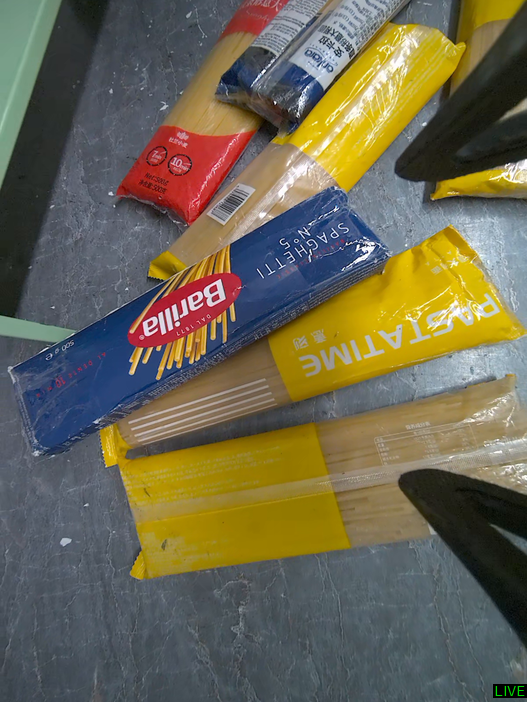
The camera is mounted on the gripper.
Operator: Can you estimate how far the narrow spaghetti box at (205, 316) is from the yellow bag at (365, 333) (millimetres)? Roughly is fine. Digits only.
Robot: 105
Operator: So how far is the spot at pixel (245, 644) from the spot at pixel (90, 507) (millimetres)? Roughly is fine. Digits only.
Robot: 152
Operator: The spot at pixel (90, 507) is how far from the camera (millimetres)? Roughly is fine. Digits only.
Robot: 263
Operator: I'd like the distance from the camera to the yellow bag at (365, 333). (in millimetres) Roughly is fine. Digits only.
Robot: 208
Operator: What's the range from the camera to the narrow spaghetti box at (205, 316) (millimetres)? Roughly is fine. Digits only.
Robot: 201
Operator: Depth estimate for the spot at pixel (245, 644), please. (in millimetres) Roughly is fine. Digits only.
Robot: 233
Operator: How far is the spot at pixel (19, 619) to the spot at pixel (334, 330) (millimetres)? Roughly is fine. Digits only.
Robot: 345
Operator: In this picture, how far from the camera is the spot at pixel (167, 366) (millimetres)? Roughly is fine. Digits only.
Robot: 202
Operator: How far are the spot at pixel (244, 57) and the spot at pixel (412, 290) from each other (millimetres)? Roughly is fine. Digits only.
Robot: 240
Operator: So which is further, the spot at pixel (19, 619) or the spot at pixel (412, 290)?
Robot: spot at pixel (19, 619)
